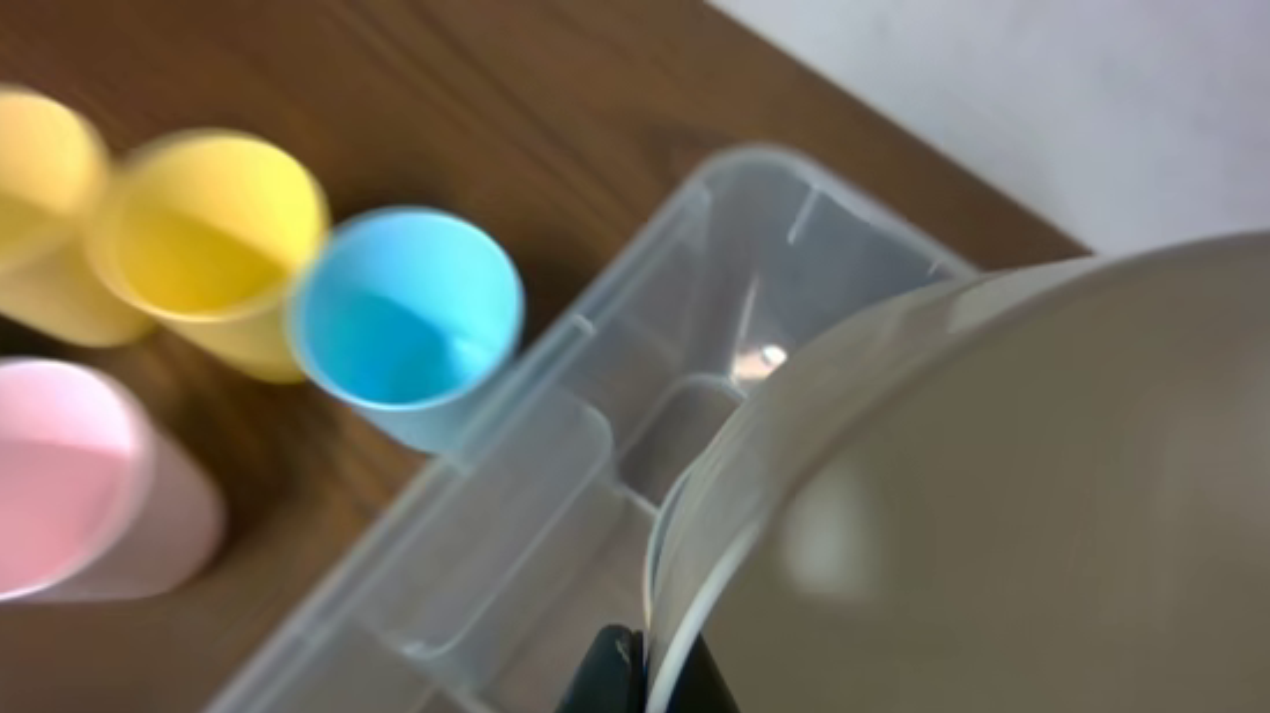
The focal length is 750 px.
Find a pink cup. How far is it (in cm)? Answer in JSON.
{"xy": [63, 505], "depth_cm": 28.5}
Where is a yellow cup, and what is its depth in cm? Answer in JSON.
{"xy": [8, 153], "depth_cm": 28.3}
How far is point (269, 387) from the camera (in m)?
0.327
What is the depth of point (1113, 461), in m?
0.124
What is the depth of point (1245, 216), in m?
0.325
